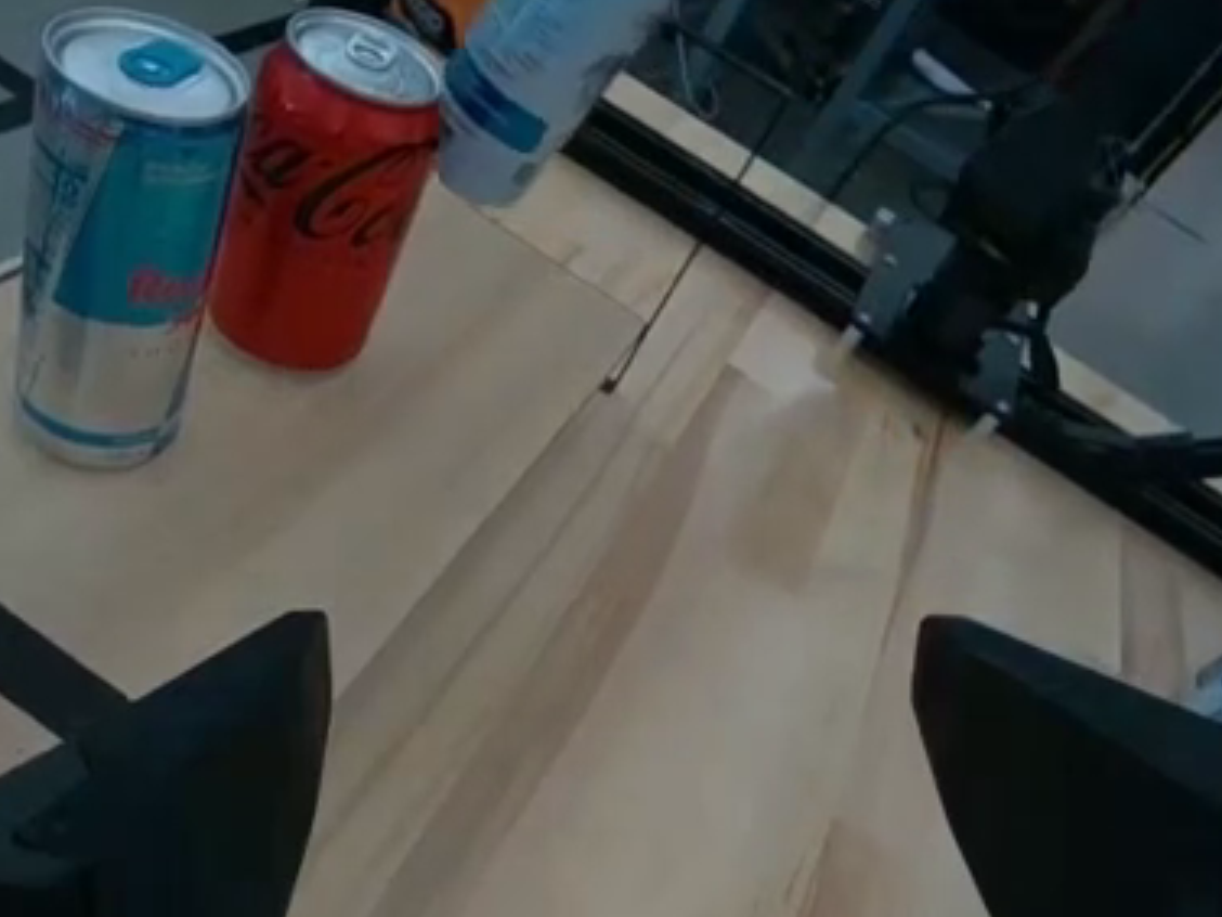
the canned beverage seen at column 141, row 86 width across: 5.0 centimeters
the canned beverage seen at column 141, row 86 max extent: 13.9 centimeters
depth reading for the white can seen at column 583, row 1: 37.4 centimeters
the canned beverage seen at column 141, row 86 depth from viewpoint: 26.9 centimeters
